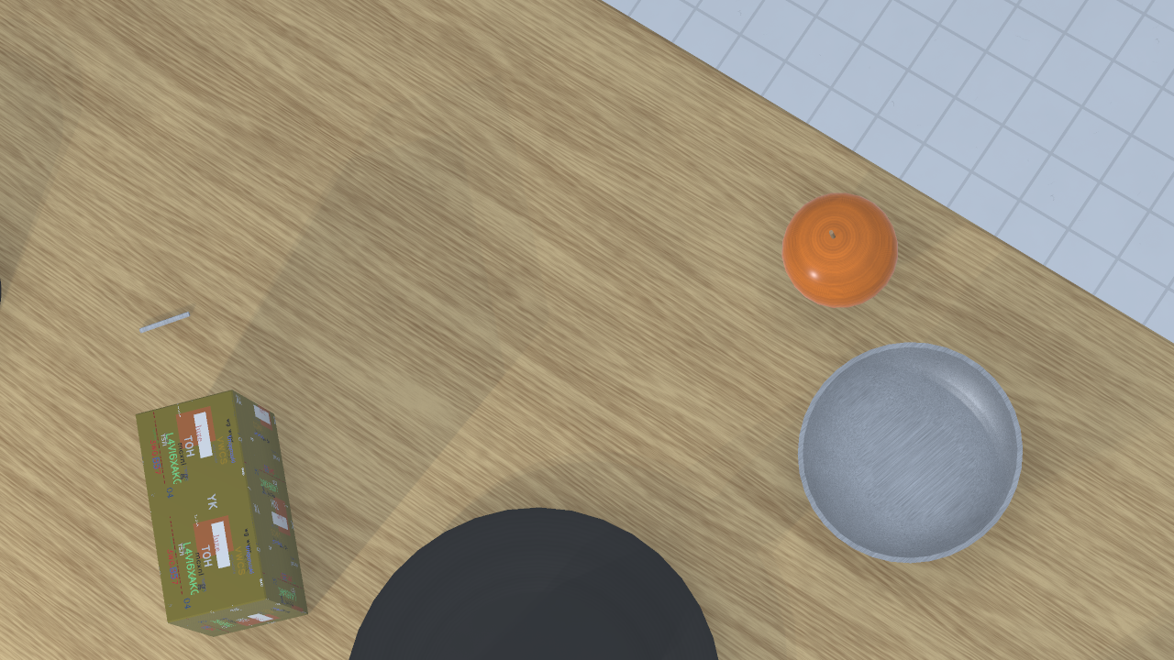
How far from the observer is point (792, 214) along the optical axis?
62.39 inches

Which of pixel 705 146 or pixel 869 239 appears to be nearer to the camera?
pixel 869 239

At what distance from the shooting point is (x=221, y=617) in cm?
154.8

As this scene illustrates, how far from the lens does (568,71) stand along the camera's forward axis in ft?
5.38

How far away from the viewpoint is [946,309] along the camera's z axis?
155.1 cm

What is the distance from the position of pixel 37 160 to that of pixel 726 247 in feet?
1.55

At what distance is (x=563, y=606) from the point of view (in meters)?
1.56

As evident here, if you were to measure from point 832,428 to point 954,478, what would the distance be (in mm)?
78

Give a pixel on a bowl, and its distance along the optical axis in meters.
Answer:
[910,452], 1.532 meters

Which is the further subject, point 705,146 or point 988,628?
point 705,146

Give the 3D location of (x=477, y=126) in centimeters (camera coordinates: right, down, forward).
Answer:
(-7.0, -13.0, 164.3)

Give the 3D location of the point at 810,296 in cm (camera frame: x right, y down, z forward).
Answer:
(13.3, -2.0, 153.2)

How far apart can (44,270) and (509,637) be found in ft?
1.32

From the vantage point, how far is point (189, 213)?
1.67 metres

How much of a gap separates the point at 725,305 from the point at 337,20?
32.7 centimetres

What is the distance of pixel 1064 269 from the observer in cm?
247.5

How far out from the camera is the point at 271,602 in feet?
5.03
